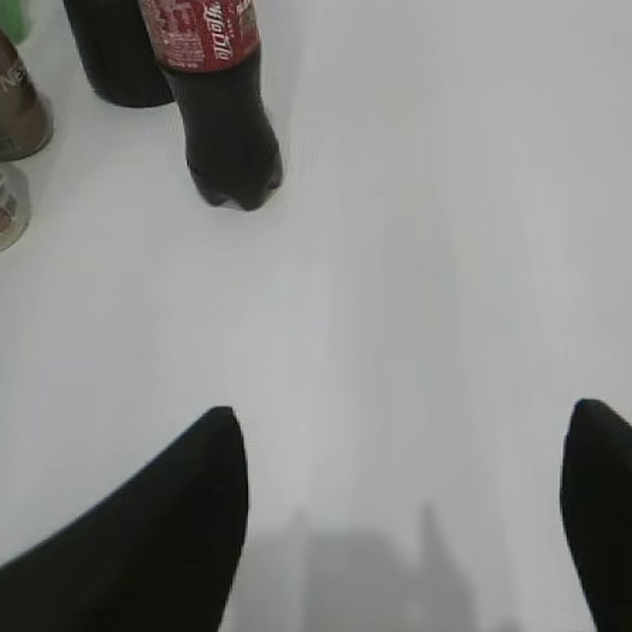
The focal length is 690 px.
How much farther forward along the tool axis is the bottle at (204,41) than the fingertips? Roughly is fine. Approx. 0.30 m.
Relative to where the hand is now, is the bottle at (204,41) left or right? Left.
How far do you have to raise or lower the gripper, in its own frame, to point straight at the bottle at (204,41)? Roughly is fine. Up by 0.05 m.
